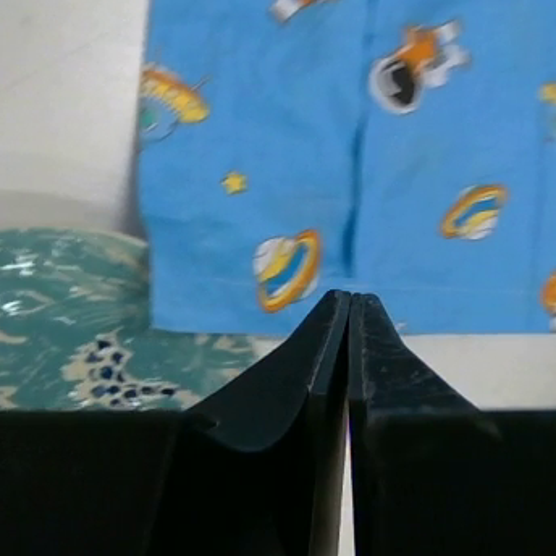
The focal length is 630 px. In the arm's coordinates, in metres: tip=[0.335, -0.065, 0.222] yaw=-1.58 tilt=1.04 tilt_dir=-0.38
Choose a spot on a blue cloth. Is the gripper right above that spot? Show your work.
Blue cloth: at (453, 76)
Going straight down, the gripper lands at: (168, 284)
Error right in the picture ~ 0.184 m
Error up in the picture ~ 0.130 m
Picture right, in the arm's axes = (cos(yaw), sin(yaw)) = (cos(-1.58), sin(-1.58)) = (-0.009, -1.000)
Picture up, in the arm's axes = (-sin(yaw), cos(yaw)) = (1.000, -0.009)
Move = error right * picture right + error up * picture up = 0.184 * (-0.009, -1.000) + 0.130 * (1.000, -0.009) = (0.128, -0.185) m
Goal = tip + move = (0.335, -0.065) + (0.128, -0.185) = (0.463, -0.250) m
Length of the move = sqrt(0.128**2 + (-0.185)**2) = 0.225 m
Lined up (within 0.02 m)? 0.225 >= 0.02, so no
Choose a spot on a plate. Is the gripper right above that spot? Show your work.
Plate: at (7, 319)
Going straight down, the gripper lands at: (168, 284)
Error right in the picture ~ -0.067 m
Error up in the picture ~ -0.014 m
Picture right, in the arm's axes = (cos(yaw), sin(yaw)) = (cos(-1.58), sin(-1.58)) = (-0.009, -1.000)
Picture up, in the arm's axes = (-sin(yaw), cos(yaw)) = (1.000, -0.009)
Move = error right * picture right + error up * picture up = -0.067 * (-0.009, -1.000) + (-0.014) * (1.000, -0.009) = (-0.013, 0.067) m
Goal = tip + move = (0.335, -0.065) + (-0.013, 0.067) = (0.322, 0.002) m
Length of the move = sqrt((-0.013)**2 + 0.067**2) = 0.068 m
Lined up (within 0.02 m)? 0.068 >= 0.02, so no
